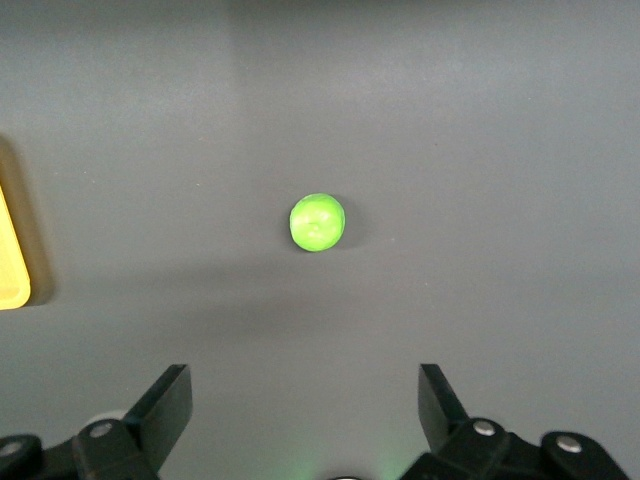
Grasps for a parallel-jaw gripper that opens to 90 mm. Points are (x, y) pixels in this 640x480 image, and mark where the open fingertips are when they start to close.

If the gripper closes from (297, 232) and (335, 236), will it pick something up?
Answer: No

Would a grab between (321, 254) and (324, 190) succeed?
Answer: Yes

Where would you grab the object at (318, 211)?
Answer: [[284, 216], [350, 228]]

